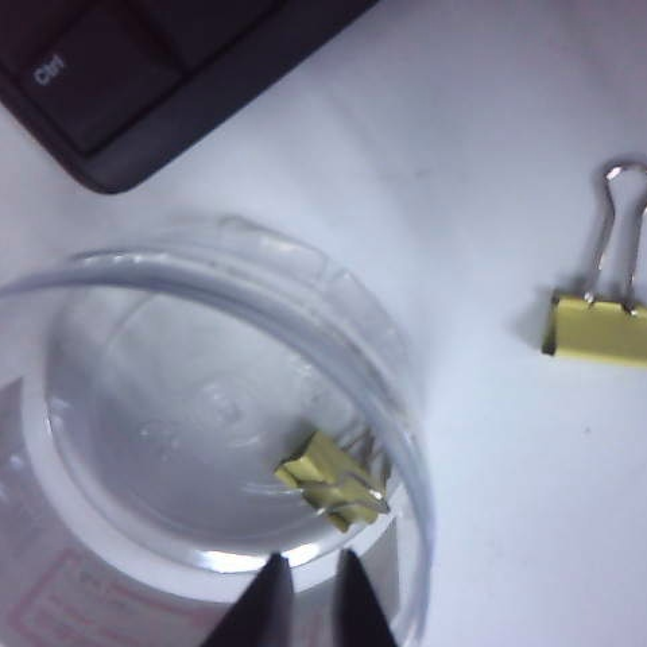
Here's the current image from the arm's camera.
The camera is separated from the yellow clip located at (333,481) by 16 cm.
